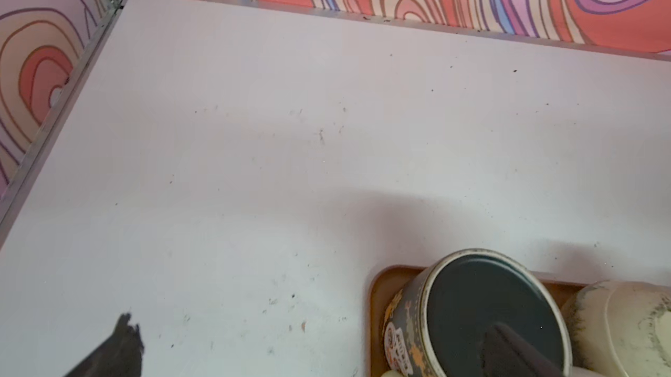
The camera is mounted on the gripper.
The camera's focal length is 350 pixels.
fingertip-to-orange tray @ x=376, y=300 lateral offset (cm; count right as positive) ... +6.5
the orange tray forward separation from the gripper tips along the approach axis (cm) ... 18.0
